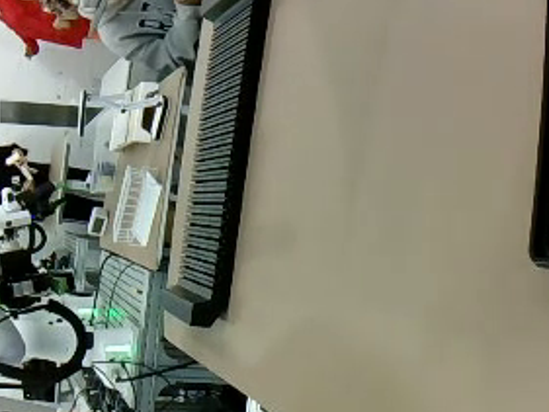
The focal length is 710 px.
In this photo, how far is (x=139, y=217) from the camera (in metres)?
2.200

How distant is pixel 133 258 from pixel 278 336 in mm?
1622

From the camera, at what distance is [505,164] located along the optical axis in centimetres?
44.8

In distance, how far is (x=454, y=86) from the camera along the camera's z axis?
0.512 metres

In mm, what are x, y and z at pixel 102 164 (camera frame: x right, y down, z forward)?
(-779, -195, 3125)

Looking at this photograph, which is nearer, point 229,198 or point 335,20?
point 335,20

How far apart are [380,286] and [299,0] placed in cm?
40.7

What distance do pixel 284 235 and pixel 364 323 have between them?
0.205 metres

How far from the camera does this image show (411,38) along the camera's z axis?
580 mm

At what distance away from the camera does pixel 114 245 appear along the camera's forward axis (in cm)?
260.9

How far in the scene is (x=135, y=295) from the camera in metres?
2.232

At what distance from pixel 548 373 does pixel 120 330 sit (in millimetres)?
1900

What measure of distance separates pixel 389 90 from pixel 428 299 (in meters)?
0.196

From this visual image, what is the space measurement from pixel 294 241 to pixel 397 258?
0.206 meters

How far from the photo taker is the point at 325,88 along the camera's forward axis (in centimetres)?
72.2

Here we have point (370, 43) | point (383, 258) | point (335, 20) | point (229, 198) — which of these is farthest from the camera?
point (229, 198)

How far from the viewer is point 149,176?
2.169 meters

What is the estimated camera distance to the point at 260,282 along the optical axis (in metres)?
0.813

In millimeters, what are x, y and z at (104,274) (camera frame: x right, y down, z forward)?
(-698, 272, 2813)

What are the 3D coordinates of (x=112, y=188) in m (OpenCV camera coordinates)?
(-0.649, -0.077, 2.765)

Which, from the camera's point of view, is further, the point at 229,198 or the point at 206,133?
the point at 206,133

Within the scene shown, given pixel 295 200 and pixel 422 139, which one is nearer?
pixel 422 139

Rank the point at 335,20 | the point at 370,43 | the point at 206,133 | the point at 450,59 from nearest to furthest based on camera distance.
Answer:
the point at 450,59, the point at 370,43, the point at 335,20, the point at 206,133
